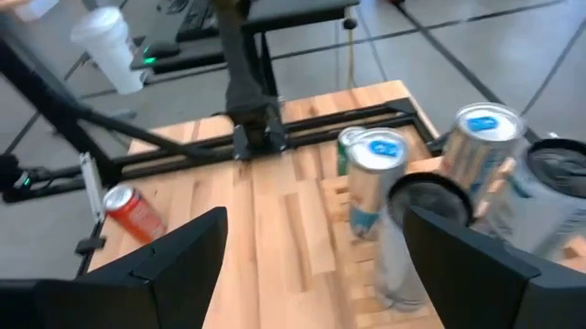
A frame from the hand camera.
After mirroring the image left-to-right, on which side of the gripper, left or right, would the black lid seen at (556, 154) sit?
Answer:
left
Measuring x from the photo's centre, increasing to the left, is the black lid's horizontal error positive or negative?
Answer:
negative
